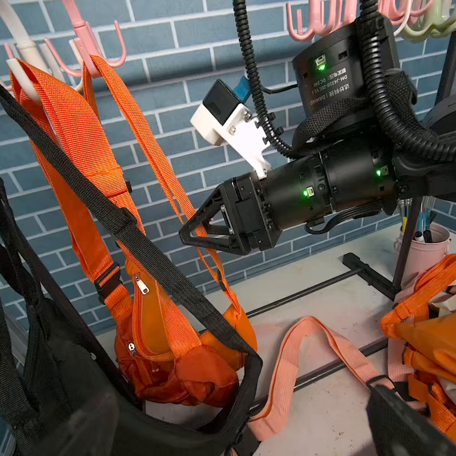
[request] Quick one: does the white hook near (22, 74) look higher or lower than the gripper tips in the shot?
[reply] Higher.
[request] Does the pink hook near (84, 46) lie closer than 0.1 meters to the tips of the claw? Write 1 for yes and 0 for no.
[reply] 0
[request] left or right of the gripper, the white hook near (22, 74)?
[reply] Left.
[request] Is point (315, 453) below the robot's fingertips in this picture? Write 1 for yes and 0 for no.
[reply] 1.
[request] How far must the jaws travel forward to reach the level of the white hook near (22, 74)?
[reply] 0.189 meters.
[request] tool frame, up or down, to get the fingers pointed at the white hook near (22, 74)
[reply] Up.
